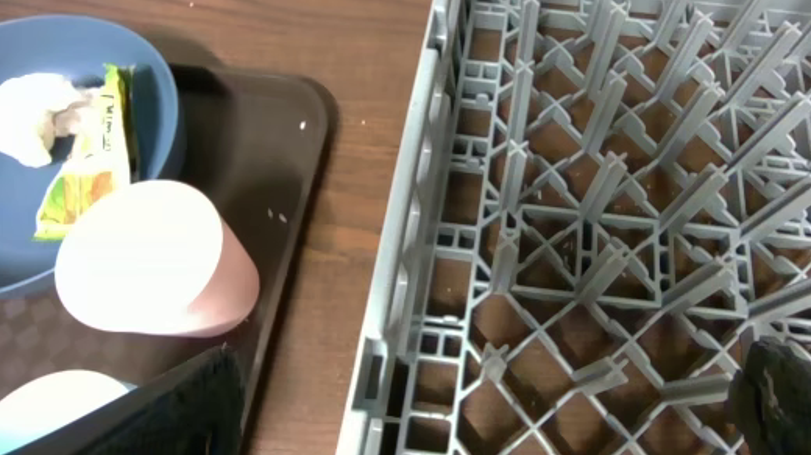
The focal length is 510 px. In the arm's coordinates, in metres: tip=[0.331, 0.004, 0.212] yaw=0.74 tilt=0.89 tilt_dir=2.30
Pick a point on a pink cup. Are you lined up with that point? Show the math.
Pink cup: at (155, 267)
Spot straight below the gripper: (478, 433)
Error right in the image ≈ -0.155 m
Error up in the image ≈ 0.067 m
Image right, in the arm's axes = (cos(yaw), sin(yaw)) = (cos(0.74), sin(0.74)) = (0.738, 0.674)
Image up, in the arm's axes = (-sin(yaw), cos(yaw)) = (-0.674, 0.738)
Move = error right · image right + error up · image up = -0.155 · (0.738, 0.674) + 0.067 · (-0.674, 0.738) = (-0.160, -0.055) m
Goal = tip + move = (0.331, 0.004) + (-0.160, -0.055) = (0.171, -0.051) m
Length of the move = √((-0.160)² + (-0.055)²) = 0.169 m
Lined up (within 0.02 m)? 0.169 ≥ 0.02, so no
